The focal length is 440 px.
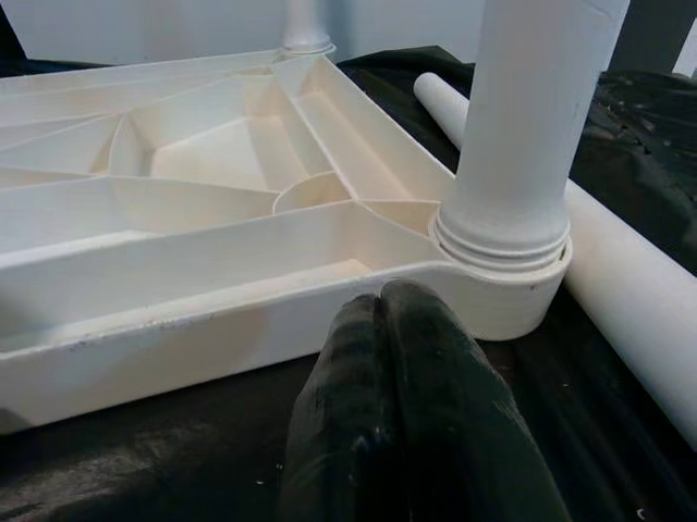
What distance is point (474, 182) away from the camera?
0.14m

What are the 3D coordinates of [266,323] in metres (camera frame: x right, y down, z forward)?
(-0.026, 0.022, 0.141)

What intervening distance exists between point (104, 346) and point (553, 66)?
0.482 feet

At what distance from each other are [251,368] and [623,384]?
0.417ft

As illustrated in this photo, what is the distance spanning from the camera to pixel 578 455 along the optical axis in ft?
0.43

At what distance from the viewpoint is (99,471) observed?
0.427ft

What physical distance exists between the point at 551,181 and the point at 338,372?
0.10 m

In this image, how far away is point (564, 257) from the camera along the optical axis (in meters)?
0.15

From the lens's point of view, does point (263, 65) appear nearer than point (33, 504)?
No

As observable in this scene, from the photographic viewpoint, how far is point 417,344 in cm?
6.5

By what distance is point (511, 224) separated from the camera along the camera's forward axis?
0.14m

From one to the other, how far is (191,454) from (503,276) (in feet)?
0.37

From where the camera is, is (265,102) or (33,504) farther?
(265,102)

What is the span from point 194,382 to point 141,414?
0.059ft

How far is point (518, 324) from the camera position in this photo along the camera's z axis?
16.0 cm

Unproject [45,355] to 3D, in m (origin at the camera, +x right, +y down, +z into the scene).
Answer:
(-0.086, 0.028, 0.124)

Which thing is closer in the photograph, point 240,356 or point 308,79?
point 240,356

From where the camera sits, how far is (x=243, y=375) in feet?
0.50

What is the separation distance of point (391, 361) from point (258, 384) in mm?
96

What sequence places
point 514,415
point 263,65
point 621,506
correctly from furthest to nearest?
point 263,65, point 621,506, point 514,415

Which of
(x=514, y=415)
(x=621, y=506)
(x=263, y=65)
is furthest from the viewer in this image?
(x=263, y=65)

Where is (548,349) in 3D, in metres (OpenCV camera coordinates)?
(0.074, 0.035, 0.165)

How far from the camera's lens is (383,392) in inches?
2.48
